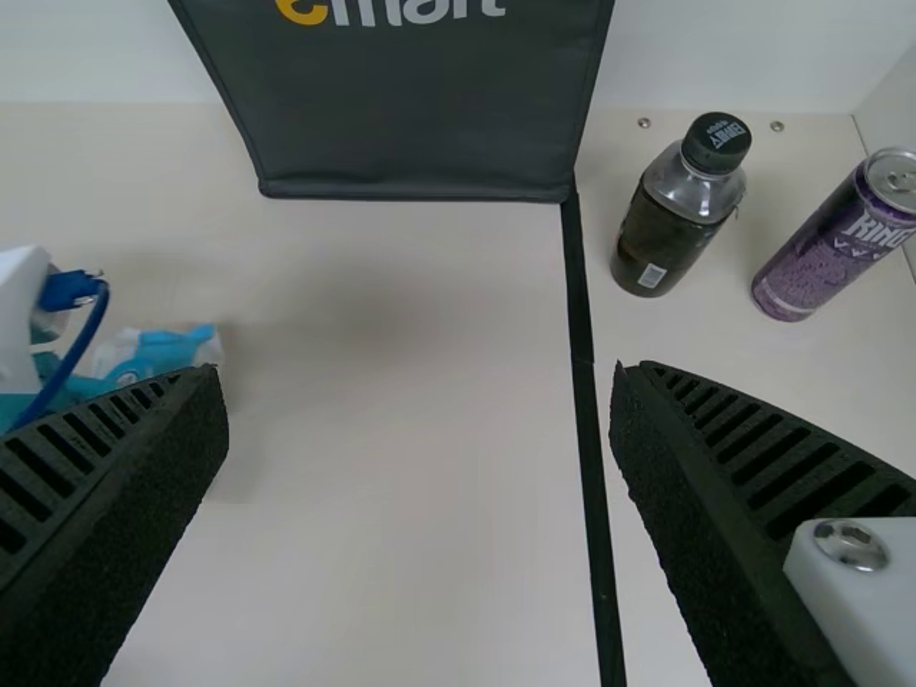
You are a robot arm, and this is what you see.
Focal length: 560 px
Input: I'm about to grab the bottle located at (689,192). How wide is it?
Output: Roughly 67 millimetres
